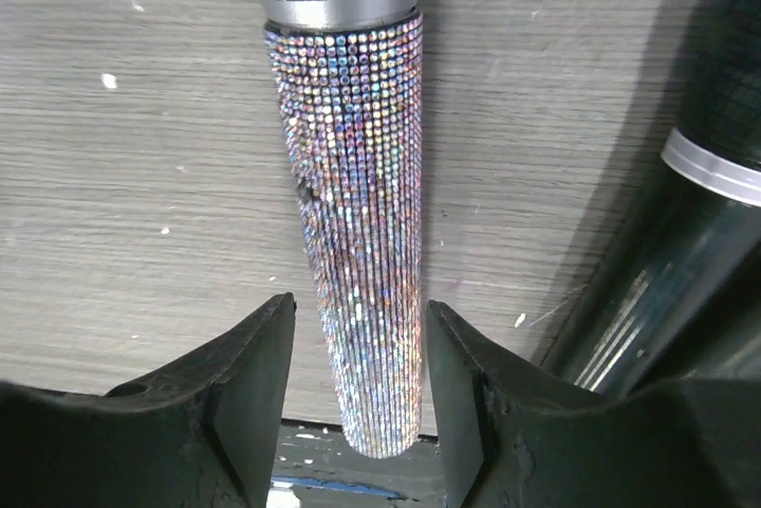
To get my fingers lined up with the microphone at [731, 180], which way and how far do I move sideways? From here, 10.0 cm right.
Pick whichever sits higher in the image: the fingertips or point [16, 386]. The fingertips are higher in the image.
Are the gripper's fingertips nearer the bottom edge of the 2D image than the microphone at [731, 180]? Yes.
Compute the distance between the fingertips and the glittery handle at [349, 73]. About 7.2 cm.
